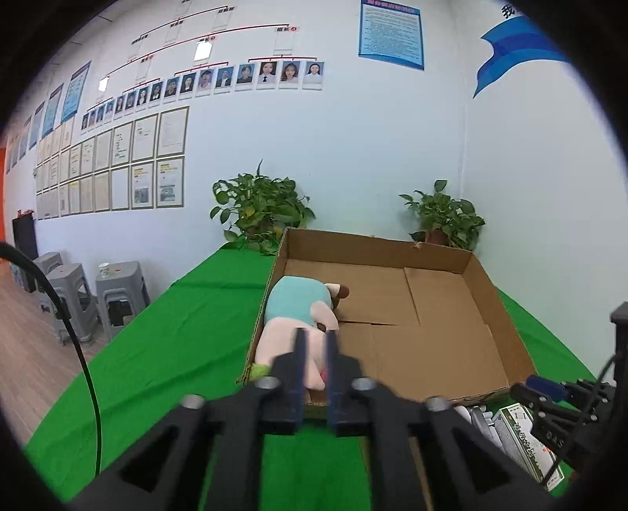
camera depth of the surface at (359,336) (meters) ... 0.4
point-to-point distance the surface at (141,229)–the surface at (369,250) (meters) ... 1.6
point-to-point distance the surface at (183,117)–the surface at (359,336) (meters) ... 1.5
